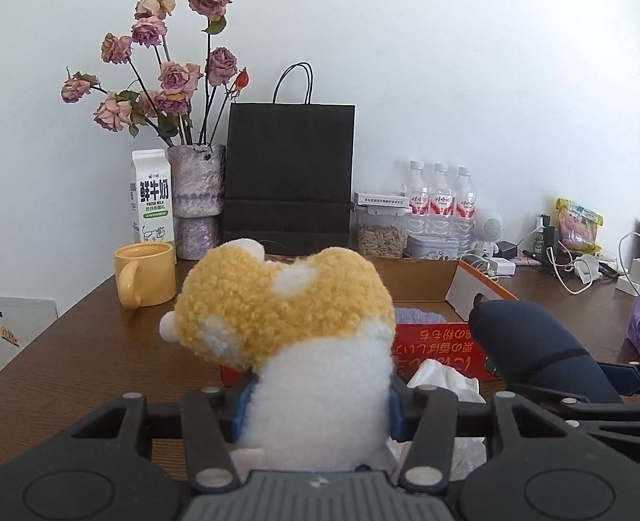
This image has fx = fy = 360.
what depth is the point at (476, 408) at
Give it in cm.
Roughly 9.3 cm.
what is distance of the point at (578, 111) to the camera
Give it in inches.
Its depth is about 31.2 in.
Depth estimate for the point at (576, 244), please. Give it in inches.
The point at (576, 244) sits about 33.2 in away.
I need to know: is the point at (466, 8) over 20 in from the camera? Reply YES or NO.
YES.
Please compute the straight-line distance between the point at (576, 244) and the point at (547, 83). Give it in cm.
It's about 46.9 cm.
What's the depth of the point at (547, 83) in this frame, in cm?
About 76.8 cm from the camera.
